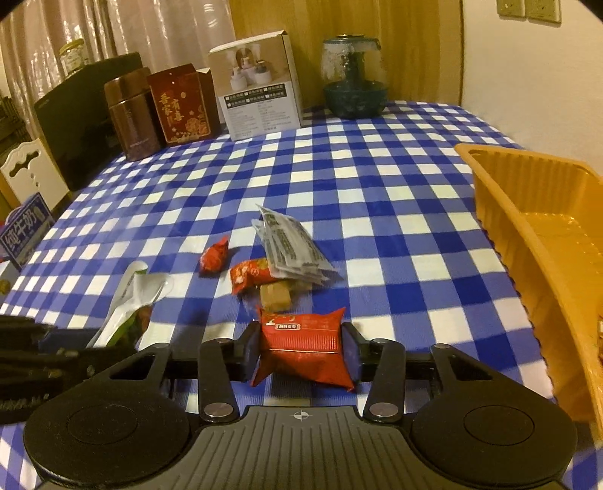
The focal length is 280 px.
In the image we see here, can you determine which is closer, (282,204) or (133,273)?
(133,273)

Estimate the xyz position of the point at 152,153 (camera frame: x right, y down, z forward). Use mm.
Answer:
(-317, -229, 517)

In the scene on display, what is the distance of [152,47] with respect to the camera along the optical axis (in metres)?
1.021

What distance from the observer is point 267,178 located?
0.354 meters

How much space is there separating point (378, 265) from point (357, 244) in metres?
0.030

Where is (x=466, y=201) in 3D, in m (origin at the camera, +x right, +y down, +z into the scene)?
(0.182, -0.064, 0.266)

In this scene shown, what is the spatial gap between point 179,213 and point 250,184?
97 millimetres

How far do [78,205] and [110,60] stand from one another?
548 mm

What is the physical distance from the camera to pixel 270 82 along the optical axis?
16.18 inches

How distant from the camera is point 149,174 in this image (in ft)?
1.437

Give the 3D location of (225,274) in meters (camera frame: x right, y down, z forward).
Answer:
(-0.064, 0.012, 0.240)

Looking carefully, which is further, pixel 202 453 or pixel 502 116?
pixel 502 116

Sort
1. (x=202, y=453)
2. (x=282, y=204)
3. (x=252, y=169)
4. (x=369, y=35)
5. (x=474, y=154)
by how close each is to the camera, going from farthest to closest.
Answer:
1. (x=369, y=35)
2. (x=252, y=169)
3. (x=282, y=204)
4. (x=474, y=154)
5. (x=202, y=453)

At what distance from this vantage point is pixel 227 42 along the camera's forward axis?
1056 mm

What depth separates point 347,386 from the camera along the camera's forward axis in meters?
0.131

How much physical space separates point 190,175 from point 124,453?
0.427 metres

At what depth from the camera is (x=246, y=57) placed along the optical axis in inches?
14.80

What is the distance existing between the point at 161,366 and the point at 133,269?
12.2 centimetres

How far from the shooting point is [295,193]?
0.318 metres

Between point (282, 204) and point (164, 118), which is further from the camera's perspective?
point (164, 118)

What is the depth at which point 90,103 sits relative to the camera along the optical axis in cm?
57.3

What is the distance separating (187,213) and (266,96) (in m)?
0.265

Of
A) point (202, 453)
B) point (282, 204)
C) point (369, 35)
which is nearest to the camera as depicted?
point (202, 453)
